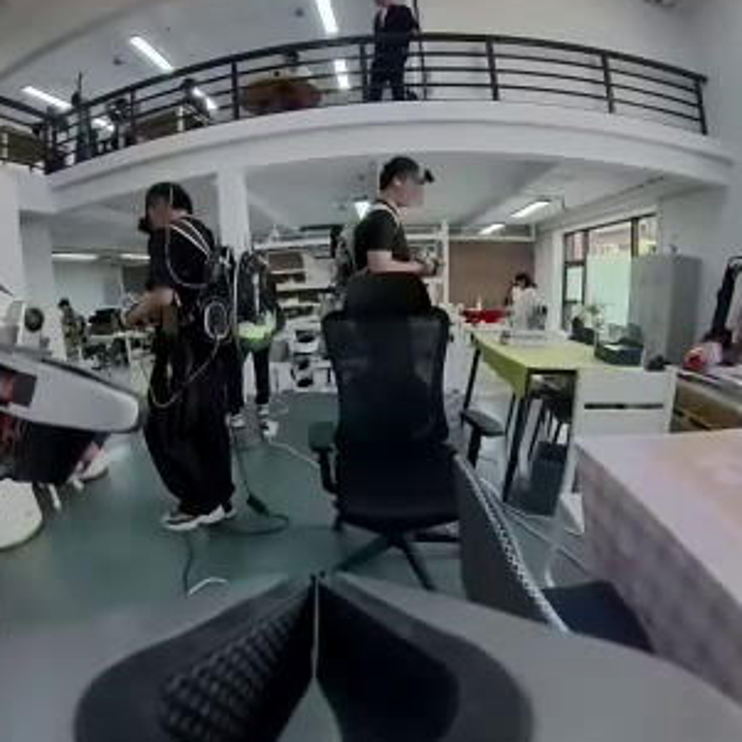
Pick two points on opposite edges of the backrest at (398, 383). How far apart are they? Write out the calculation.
Actual span ~ 42.1 cm
Endpoints: (338, 383), (442, 383)
Span in the image = 442 - 338 = 104 px
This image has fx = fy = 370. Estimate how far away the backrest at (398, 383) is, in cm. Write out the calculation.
Depth = focal length * actual span / span in the image = 370 * 42.1 / 104 = 149.8 cm
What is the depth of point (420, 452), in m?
1.466
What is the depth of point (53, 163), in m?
3.734
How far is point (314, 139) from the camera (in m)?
3.062
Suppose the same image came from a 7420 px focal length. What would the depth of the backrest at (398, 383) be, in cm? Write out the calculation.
Depth = focal length * actual span / span in the image = 7420 * 42.1 / 104 = 3003.7 cm
